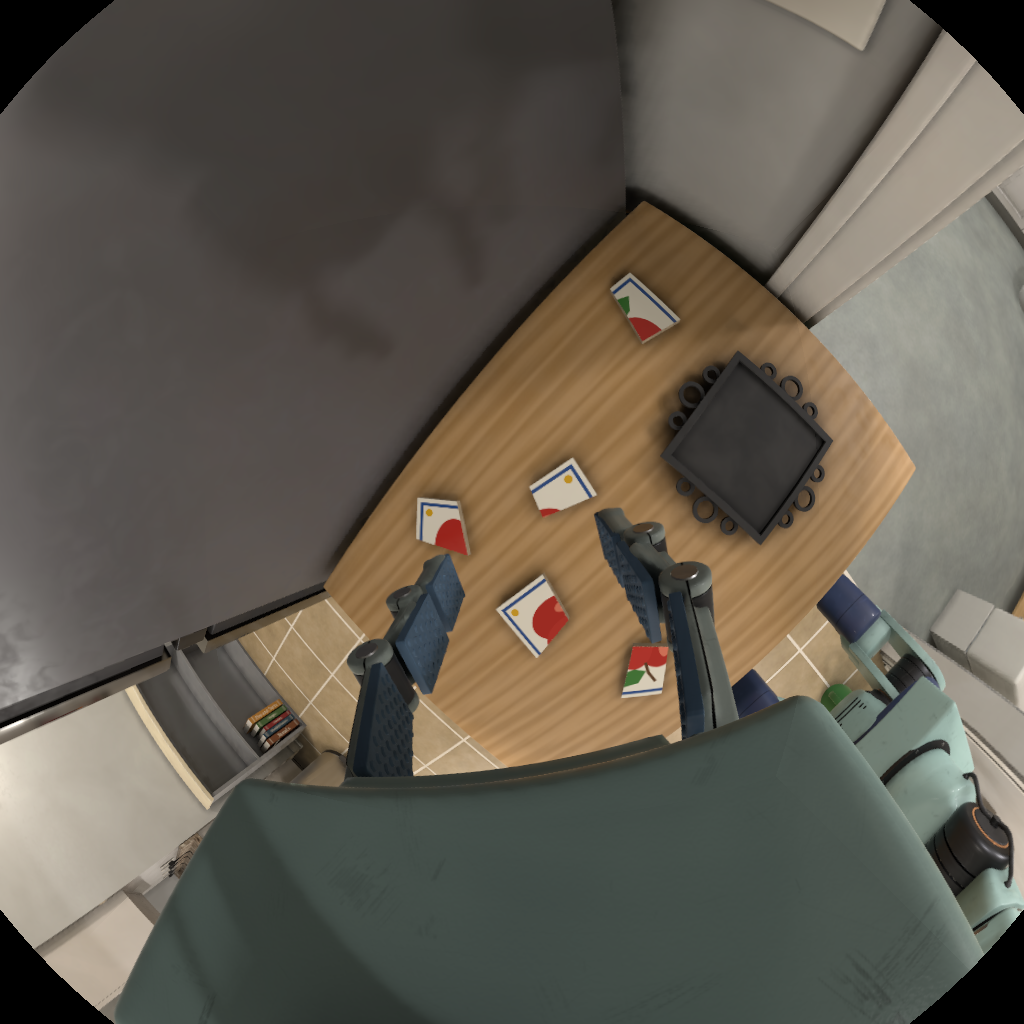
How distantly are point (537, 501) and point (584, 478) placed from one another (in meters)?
0.05

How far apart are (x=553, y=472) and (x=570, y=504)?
36 millimetres

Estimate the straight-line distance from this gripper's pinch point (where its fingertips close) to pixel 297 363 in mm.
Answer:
198

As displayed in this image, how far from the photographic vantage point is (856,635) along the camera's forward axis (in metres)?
0.47

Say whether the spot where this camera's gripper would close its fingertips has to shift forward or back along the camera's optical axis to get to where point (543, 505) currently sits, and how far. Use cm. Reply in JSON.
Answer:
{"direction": "forward", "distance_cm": 22.2}

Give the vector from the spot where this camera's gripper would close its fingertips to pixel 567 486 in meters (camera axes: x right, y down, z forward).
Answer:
(0.048, -0.052, 0.214)

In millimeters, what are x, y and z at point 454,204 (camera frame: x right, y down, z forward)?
(-39, -206, 203)

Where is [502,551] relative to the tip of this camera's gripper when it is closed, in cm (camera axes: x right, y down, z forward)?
(-1.7, 1.6, 24.8)

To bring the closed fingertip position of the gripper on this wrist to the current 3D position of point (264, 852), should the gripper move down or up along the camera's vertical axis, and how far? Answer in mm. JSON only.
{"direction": "down", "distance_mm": 20}

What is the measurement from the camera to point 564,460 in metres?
0.39

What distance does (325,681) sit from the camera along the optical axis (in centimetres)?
161.9

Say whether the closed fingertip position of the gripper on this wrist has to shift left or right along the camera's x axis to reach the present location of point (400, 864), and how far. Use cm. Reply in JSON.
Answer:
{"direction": "left", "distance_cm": 1.9}

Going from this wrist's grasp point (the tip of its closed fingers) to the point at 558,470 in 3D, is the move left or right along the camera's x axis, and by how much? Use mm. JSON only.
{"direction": "right", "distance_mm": 39}

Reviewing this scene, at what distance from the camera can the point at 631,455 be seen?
1.220 feet

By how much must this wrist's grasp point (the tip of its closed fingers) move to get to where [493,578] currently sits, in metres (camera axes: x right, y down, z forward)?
(-0.027, 0.046, 0.254)

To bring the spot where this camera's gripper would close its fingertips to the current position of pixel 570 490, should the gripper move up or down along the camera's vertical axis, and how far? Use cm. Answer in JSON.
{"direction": "up", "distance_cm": 4.8}

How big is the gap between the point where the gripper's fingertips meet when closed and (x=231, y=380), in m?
0.20

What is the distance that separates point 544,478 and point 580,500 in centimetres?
4.2

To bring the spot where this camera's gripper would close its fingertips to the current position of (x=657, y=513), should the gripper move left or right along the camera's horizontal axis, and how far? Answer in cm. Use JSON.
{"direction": "right", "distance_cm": 13.8}

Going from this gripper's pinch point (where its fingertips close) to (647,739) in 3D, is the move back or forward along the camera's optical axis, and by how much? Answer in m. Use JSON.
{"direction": "back", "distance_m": 0.122}
